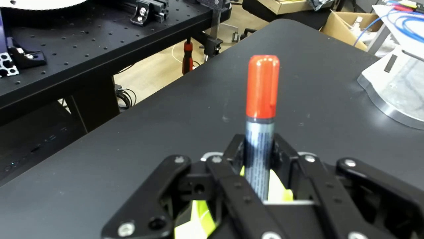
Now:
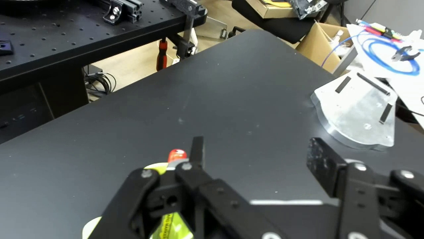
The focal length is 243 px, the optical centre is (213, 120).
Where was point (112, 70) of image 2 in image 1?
[131, 85]
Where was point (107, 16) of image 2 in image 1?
[134, 18]
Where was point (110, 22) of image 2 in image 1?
[138, 24]
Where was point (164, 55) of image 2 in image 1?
[189, 57]
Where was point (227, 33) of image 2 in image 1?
[239, 35]
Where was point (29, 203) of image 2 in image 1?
[80, 222]
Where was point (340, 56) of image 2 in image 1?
[365, 42]
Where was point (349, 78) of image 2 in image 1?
[395, 56]
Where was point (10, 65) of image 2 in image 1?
[45, 75]
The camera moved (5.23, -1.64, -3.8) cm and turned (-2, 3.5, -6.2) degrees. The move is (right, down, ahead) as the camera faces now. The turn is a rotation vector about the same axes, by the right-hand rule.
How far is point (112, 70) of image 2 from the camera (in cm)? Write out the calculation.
Same point in image 1: (131, 85)
Lens distortion: small
Corrected for the turn = (131, 85) rotated by (2, -3.5, 6.2) degrees = (118, 66)
Shift in x = 118 - 112 = 6 px, too small to triangulate
Depth by eye ≈ 153.6 cm
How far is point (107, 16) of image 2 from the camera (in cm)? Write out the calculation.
Same point in image 1: (134, 18)
Lens distortion: small
Corrected for the turn = (134, 18) rotated by (2, -3.5, 6.2) degrees = (128, -4)
Shift in x = 128 - 107 = 21 px
Pixels from centre = 128 - 213 = -85 px
Depth = (focal length × move right - pixels from centre × move ahead) / shift = (243 × 5.23 - (-85) × (-3.8)) / 21 = (1270.89 - 323) / 21 = 947.89 / 21 = 45.1 cm
